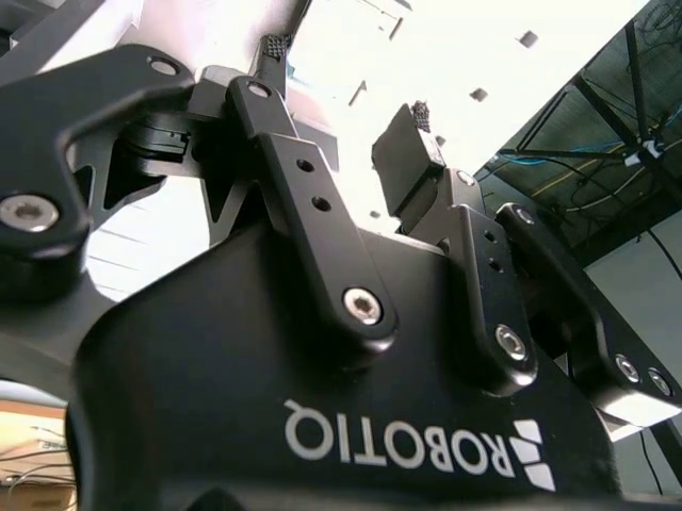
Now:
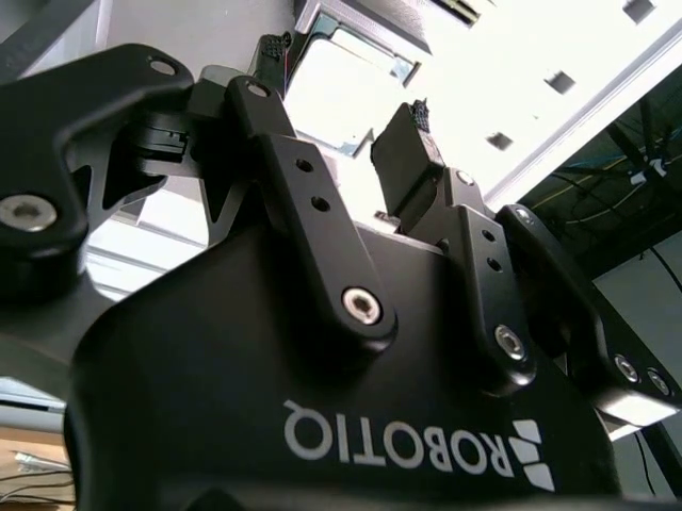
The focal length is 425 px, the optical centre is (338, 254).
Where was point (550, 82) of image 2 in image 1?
[520, 40]
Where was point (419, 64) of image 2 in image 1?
[402, 19]
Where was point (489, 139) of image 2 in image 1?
[469, 93]
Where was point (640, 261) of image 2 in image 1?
[638, 244]
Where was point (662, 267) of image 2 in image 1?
[659, 249]
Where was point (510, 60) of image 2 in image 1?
[484, 19]
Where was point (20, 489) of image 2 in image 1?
[39, 468]
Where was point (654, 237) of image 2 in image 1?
[652, 220]
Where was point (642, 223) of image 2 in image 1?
[641, 209]
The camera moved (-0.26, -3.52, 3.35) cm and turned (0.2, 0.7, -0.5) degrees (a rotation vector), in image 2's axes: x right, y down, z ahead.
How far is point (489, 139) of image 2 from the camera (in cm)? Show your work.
Same point in image 1: (469, 93)
Lens distortion: small
With the camera's turn undone = (469, 93) rotated by (-0.2, -0.7, 0.5) degrees = (465, 96)
Parallax in y = 96 - 139 = -43 px
Pixels from centre = 96 - 254 = -158 px
Depth = (focal length × move down - pixels from centre × move ahead) / parallax = (425 × (-3.52) - (-158) × 3.35) / (-43) = (-1496 - (-529.3)) / (-43) = -966.7 / (-43) = 22.5 cm
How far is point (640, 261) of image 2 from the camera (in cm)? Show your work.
Same point in image 1: (638, 244)
Lens distortion: small
With the camera's turn undone = (638, 244) rotated by (-0.2, -0.7, 0.5) degrees = (630, 248)
Parallax in y = 248 - 261 = -13 px
Pixels from centre = 248 - 254 = -6 px
Depth = (focal length × move down - pixels from centre × move ahead) / parallax = (425 × (-3.52) - (-6) × 3.35) / (-13) = (-1496 - (-20.1)) / (-13) = -1475.9 / (-13) = 113.5 cm
